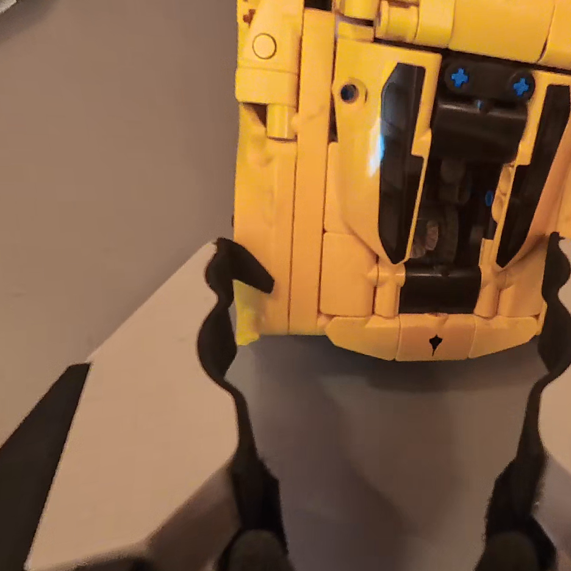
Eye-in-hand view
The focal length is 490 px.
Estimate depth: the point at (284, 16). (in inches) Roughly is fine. around 5 in
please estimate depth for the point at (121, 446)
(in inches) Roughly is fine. around 3 in
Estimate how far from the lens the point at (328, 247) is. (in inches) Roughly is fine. around 5 in
